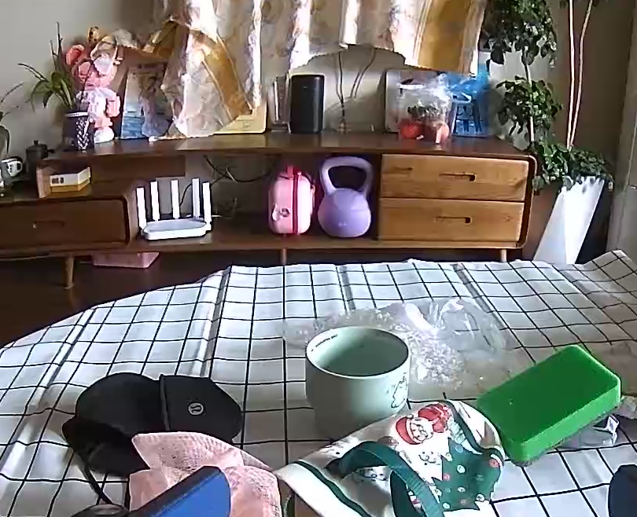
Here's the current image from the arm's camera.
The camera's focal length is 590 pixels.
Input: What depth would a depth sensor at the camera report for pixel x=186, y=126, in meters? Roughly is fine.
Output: 2.0 m
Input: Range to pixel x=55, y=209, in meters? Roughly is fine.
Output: 1.9 m
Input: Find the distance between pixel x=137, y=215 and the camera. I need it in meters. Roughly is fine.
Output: 2.0 m
